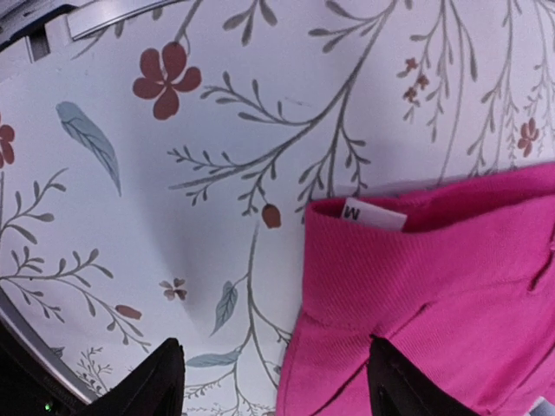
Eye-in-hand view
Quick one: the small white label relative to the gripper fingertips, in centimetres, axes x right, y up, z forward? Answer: (2.4, 5.0, -0.9)
